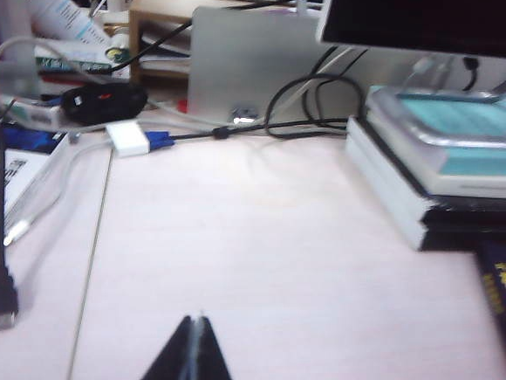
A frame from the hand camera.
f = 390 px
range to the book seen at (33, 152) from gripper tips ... 0.400 m
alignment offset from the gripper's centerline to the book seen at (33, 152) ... left 0.211 m, then down 0.112 m
